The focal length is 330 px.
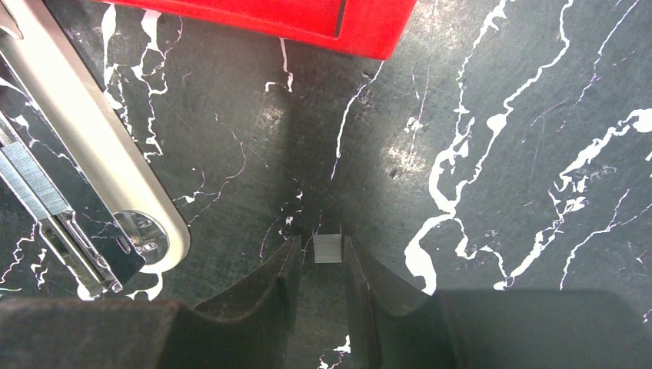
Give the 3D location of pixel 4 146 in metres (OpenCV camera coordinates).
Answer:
(-0.101, -0.013, 0.104)

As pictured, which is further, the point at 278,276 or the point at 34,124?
the point at 34,124

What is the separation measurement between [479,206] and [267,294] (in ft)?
0.331

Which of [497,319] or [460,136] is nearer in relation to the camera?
[497,319]

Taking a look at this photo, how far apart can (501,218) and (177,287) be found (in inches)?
6.21

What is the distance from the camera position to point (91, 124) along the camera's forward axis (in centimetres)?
12.6

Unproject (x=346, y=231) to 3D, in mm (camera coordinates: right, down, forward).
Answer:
(9, 20, 151)

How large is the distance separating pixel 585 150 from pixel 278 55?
125 mm

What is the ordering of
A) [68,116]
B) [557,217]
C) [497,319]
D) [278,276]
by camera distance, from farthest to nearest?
[557,217] → [68,116] → [278,276] → [497,319]

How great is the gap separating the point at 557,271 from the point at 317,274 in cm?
11.4

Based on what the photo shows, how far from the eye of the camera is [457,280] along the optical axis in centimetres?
16.0

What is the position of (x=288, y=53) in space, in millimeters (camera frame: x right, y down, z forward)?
(-14, -48, 119)

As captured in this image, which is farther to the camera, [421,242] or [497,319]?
[421,242]

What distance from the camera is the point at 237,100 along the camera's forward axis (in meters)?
0.127

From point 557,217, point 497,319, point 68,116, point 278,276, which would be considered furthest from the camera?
point 557,217

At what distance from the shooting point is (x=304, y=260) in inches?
6.23

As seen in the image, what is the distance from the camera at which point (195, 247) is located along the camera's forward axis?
0.516 ft

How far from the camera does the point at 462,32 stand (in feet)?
0.376

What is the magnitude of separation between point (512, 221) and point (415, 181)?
0.048m

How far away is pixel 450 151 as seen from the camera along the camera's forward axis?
13.3 centimetres

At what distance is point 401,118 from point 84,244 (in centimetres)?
12.3

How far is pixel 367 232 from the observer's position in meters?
0.150

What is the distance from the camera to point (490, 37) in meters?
0.115
